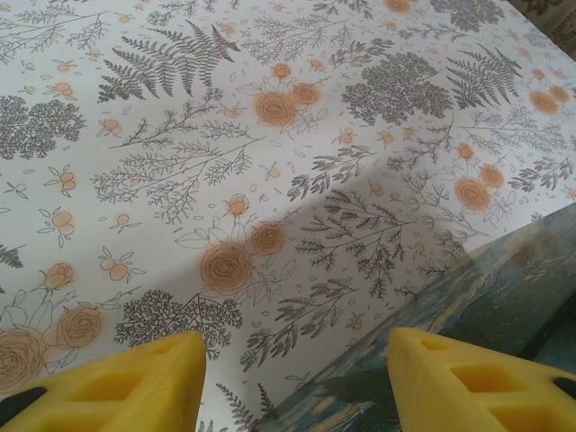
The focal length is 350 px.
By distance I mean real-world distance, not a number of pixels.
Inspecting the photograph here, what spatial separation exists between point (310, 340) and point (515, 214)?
25.8cm

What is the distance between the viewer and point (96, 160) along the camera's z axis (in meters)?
0.290

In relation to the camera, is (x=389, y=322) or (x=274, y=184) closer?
(x=389, y=322)

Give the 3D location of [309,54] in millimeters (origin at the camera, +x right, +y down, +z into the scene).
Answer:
(21, -188, 404)

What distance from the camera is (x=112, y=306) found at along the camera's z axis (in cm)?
24.4

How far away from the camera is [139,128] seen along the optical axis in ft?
1.026

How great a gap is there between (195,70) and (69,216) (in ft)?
0.619

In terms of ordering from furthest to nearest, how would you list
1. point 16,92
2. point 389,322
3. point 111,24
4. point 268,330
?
point 111,24 → point 16,92 → point 389,322 → point 268,330

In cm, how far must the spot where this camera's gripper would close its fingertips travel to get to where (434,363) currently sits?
3.6

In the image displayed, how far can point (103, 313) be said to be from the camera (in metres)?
0.241

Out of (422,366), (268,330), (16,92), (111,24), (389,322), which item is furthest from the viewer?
(111,24)

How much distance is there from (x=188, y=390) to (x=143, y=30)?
395 mm

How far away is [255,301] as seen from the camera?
267mm

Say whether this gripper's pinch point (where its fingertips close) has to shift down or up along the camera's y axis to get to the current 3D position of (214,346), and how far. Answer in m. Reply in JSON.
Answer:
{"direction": "down", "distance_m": 0.058}

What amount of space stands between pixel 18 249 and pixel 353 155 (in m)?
0.290

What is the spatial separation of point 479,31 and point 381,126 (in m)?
0.276

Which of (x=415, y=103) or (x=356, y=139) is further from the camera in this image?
(x=415, y=103)

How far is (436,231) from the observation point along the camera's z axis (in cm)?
33.1

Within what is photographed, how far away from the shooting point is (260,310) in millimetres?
265

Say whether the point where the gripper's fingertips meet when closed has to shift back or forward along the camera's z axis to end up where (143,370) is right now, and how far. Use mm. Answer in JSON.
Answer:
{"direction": "back", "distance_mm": 24}

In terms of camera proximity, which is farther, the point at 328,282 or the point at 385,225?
the point at 385,225

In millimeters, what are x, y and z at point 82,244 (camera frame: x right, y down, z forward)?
(-155, 21, 258)

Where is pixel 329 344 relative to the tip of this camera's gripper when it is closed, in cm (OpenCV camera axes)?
(2.7, 6.2, 17.1)

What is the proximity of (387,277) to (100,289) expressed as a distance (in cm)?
22.4

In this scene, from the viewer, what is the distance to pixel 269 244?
11.41 inches

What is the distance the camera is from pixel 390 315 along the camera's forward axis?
28.4 cm

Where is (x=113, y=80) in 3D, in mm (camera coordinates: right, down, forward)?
(-168, -129, 330)
